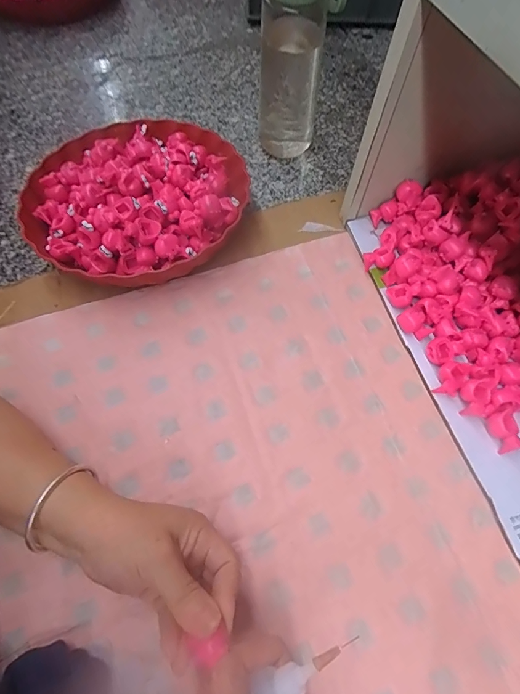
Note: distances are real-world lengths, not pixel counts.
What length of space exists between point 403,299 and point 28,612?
403 millimetres

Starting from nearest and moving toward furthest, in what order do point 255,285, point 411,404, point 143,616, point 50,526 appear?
point 50,526 < point 143,616 < point 411,404 < point 255,285

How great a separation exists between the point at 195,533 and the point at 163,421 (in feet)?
0.360

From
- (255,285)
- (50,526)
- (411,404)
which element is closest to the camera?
(50,526)

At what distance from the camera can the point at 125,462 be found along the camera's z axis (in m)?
0.319

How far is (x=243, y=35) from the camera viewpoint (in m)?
0.575

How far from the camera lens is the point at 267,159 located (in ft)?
1.584

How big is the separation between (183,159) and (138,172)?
5.5 cm

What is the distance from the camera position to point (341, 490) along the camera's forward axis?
0.313 metres

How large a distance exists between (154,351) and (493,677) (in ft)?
1.199

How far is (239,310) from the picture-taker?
0.386 metres

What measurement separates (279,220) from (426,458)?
0.297m

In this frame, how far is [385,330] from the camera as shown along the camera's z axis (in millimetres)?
382

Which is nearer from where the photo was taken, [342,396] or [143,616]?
[143,616]

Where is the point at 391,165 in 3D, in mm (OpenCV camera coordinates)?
(129, -178, 363)

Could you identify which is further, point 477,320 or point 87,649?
point 477,320

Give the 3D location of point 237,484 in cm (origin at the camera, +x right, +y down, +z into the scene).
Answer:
(-1.9, 11.6, 31.4)

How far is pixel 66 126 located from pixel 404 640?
0.626 meters

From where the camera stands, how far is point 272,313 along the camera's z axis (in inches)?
15.17

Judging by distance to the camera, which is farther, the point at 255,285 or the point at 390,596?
the point at 255,285

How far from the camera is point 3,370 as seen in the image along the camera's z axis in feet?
1.123

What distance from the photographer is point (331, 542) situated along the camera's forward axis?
0.974 feet

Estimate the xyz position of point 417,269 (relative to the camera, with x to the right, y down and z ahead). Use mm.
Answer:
(155, -76, 363)
